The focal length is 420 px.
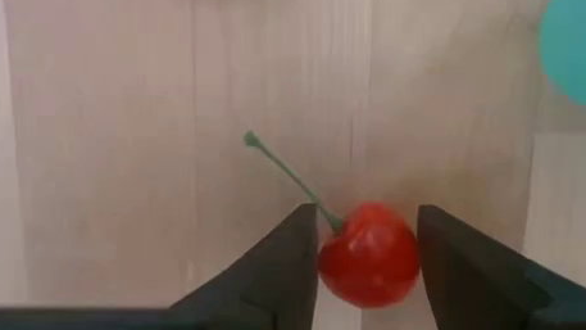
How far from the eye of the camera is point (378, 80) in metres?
0.11

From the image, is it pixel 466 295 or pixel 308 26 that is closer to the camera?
pixel 466 295

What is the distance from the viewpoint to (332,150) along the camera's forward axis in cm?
11.3

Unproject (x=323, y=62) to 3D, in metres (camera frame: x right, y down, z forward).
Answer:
(0.008, -0.027, 0.109)

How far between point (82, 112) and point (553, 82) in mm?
127

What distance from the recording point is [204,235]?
115 millimetres

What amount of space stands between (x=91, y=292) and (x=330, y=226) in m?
0.07

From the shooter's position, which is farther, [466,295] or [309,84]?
[309,84]

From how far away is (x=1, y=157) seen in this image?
0.363 ft

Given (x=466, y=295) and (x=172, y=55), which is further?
(x=172, y=55)

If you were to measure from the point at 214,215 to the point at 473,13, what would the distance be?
0.09 meters

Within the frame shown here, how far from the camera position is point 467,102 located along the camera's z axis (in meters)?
0.11

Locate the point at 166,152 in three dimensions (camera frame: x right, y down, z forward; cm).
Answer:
(-3.3, -0.3, 11.1)

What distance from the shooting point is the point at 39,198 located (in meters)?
0.11

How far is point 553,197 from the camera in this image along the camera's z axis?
4.59 inches

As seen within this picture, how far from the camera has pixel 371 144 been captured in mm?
113

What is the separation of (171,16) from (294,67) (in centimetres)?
3.3
